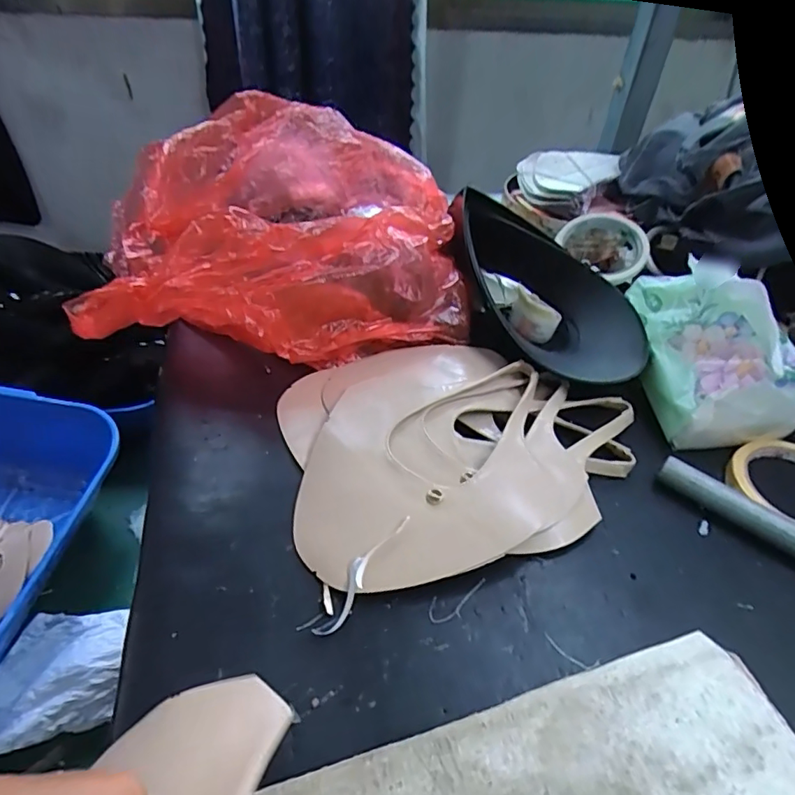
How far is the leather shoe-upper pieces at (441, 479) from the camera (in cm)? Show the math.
Endpoints: (298, 490), (630, 423)
Real size ≈ 25.3 cm
Size in pixels = sqrt((630 - 298)^2 + (490 - 423)^2) = 339 px
Focal length ≈ 530 px
Distance = focal length * real size / size in pixels = 530 * 25.3 / 339 = 39.6 cm
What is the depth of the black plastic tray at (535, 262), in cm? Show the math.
Endpoints: (452, 243), (644, 369)
Real size ≈ 21.3 cm
Size in pixels = sqrt((644 - 452)^2 + (369 - 243)^2) = 230 px
Distance = focal length * real size / size in pixels = 530 * 21.3 / 230 = 49.1 cm
